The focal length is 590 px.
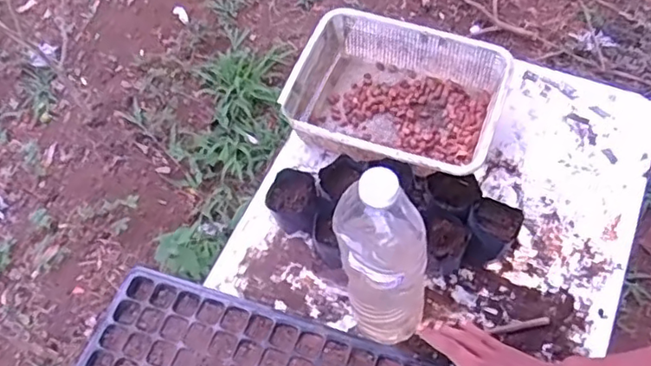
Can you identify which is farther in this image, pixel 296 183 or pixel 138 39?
pixel 138 39

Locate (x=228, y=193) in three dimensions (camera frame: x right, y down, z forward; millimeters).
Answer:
(-268, 31, 1690)

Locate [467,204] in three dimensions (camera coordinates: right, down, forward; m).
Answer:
(0.188, 0.029, 0.763)

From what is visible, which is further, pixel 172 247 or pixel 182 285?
pixel 172 247

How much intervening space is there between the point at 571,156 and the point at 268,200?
1.427ft

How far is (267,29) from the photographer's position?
6.678ft

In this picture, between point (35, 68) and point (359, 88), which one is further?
point (35, 68)

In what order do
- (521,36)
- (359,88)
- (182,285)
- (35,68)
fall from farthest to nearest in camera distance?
(35,68), (521,36), (359,88), (182,285)

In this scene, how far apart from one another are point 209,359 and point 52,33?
1.924m

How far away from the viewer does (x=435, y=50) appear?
873 millimetres

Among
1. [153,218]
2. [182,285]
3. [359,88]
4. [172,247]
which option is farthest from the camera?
[153,218]

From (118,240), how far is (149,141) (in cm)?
32.1

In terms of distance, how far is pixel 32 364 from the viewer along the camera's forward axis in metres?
1.437

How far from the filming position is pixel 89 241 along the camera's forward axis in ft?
5.232

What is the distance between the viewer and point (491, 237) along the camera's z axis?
27.93 inches

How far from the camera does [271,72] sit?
1.920m

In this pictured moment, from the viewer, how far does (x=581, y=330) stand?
0.695 m

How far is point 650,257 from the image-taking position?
4.588ft

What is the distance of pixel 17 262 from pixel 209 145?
60.0 cm

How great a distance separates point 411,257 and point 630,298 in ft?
3.600

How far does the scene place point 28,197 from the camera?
1819 millimetres

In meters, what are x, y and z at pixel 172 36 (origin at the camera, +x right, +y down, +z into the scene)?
(-0.492, -0.475, 1.988)

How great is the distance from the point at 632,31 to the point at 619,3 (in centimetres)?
14.1
